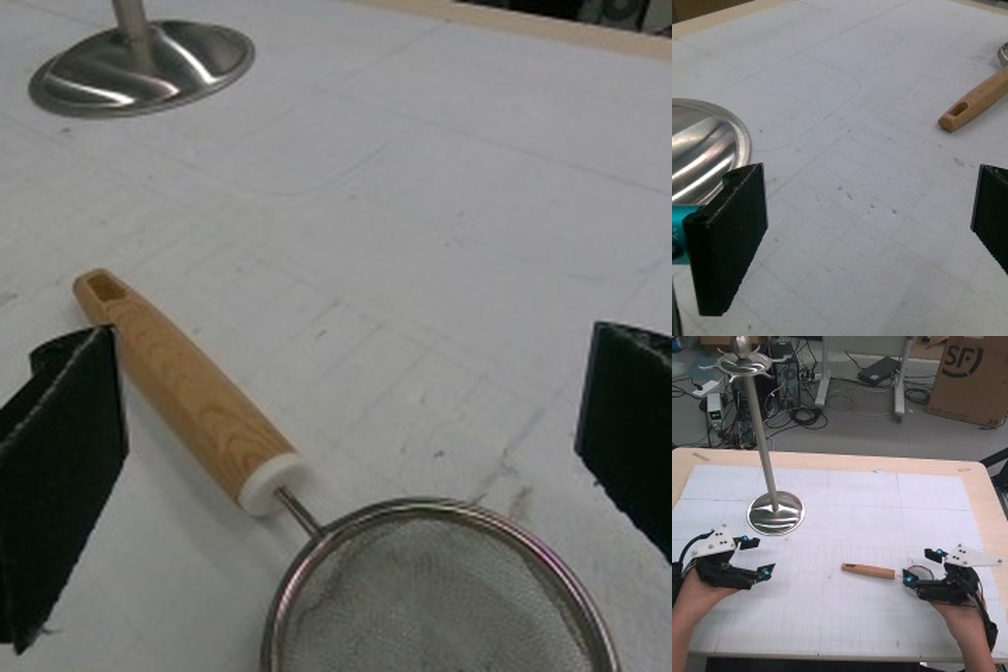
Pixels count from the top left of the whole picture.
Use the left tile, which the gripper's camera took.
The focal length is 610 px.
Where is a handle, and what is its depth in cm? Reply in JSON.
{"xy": [200, 402], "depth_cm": 16.6}
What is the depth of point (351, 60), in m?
0.377
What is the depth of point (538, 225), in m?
0.237
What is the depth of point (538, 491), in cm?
15.7
